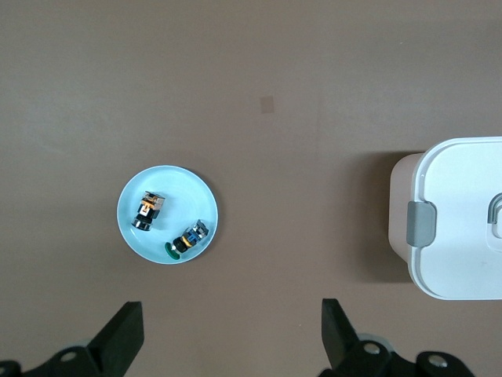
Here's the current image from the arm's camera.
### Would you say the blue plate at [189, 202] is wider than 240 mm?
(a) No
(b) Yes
(a) No

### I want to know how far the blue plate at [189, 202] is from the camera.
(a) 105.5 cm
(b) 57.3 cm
(b) 57.3 cm

